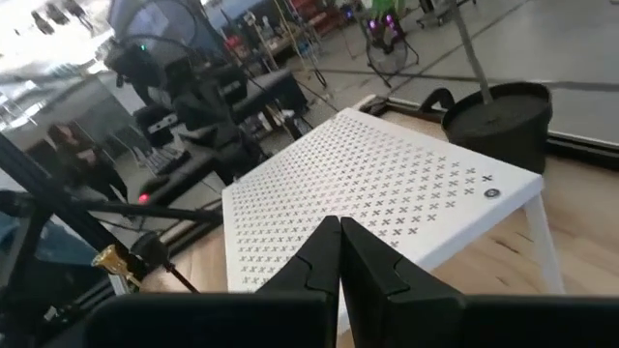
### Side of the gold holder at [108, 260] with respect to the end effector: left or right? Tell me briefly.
Looks like left.

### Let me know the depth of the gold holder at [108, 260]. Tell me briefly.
Roughly 38.8 cm from the viewpoint.

